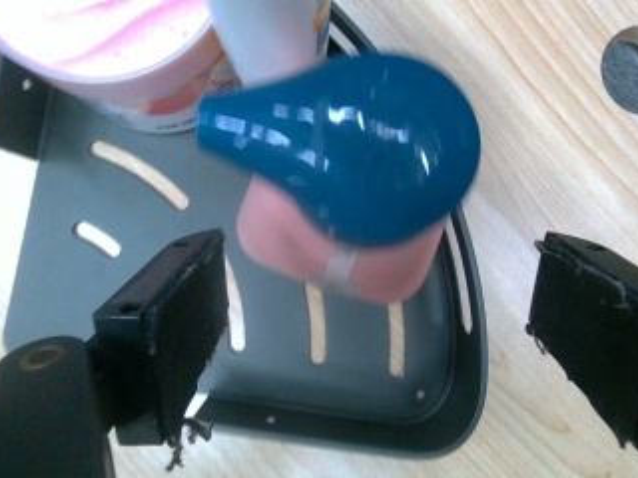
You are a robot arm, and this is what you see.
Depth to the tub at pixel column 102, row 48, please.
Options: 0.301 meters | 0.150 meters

0.150 meters

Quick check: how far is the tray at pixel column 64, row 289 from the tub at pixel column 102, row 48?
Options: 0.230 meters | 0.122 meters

0.122 meters

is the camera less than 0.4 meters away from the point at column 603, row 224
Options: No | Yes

Yes

